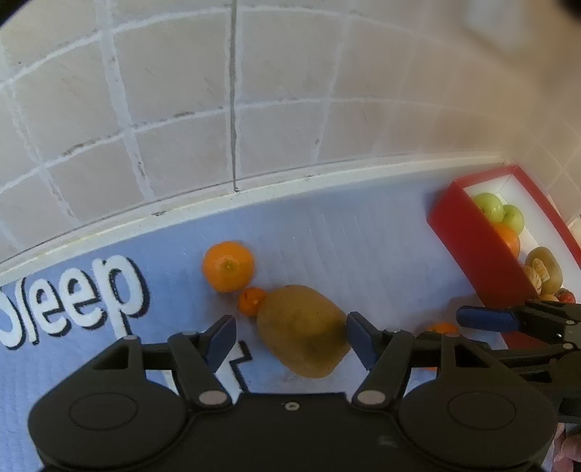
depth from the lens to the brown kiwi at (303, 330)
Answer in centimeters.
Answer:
13.1 cm.
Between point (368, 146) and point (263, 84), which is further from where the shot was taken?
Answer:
Point (368, 146).
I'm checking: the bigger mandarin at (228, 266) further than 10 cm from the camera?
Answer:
Yes.
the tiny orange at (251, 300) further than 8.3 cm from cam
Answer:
Yes.
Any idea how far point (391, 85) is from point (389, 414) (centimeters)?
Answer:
24.6 cm.
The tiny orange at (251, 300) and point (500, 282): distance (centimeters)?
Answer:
23.7 cm.
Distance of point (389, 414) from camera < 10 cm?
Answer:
Yes.
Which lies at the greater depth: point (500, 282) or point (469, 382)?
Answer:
Point (500, 282).
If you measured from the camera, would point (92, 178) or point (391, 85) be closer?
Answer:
Point (92, 178).
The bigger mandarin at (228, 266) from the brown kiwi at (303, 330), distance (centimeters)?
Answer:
8.5 cm.
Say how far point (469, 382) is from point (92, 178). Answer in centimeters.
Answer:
23.9 cm.
